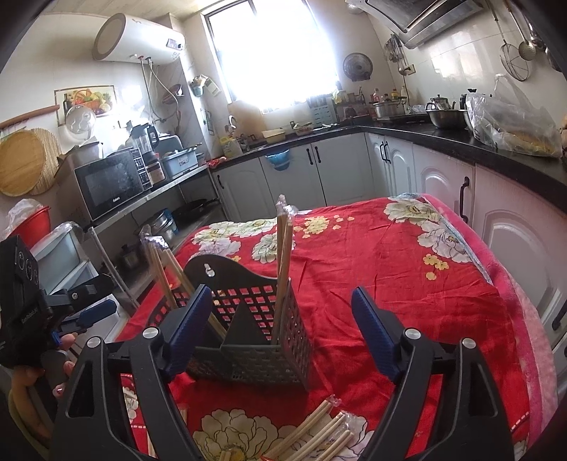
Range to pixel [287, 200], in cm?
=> 172.5 centimetres.
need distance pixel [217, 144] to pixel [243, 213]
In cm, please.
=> 83.7 centimetres.
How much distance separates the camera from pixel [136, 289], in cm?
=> 84.9 centimetres.
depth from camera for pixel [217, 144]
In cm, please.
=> 203.6 centimetres.
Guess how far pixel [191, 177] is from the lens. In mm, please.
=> 1721 millimetres.
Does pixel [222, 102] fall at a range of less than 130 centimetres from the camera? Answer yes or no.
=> No.
